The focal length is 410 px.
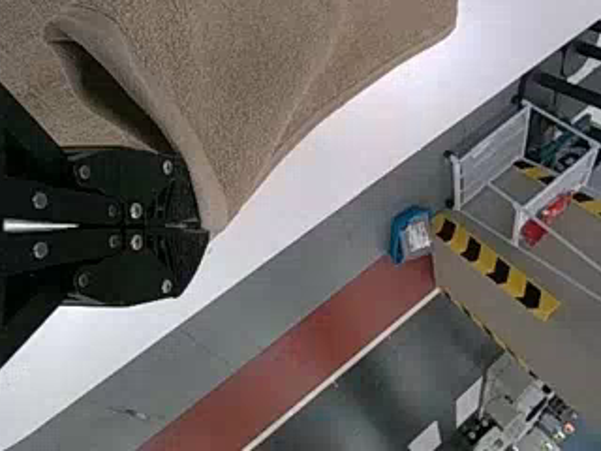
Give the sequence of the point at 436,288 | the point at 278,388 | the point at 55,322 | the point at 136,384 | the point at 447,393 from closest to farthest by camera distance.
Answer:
the point at 55,322
the point at 136,384
the point at 278,388
the point at 436,288
the point at 447,393

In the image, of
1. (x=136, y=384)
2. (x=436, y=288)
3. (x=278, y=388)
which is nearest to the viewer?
(x=136, y=384)

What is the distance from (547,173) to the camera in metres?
2.227

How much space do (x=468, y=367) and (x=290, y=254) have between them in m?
4.291

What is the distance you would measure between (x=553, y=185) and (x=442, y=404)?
448.9 centimetres

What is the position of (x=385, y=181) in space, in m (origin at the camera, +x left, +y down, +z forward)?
(-0.406, -0.208, 1.889)

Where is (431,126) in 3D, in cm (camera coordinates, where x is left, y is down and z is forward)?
(-17.3, -13.0, 52.2)

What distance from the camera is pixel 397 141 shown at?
506 millimetres

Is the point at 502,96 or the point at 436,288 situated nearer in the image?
the point at 502,96

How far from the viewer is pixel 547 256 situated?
192.8cm

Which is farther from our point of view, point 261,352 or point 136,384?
point 261,352

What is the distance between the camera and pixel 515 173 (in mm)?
2300

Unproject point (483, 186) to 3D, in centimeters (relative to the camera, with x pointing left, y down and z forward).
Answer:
(-107.5, -22.7, 228.7)

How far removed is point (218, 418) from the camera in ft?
7.550

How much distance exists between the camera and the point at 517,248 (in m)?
2.004

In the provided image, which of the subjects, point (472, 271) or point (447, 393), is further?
point (447, 393)

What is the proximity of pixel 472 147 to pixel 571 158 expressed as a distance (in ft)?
2.427

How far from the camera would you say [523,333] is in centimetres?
213.9

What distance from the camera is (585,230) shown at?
197.1 cm

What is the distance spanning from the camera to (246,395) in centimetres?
234.2

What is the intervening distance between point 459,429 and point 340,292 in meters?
6.652

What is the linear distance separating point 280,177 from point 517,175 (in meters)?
2.277

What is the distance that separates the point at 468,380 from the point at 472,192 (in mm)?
4267
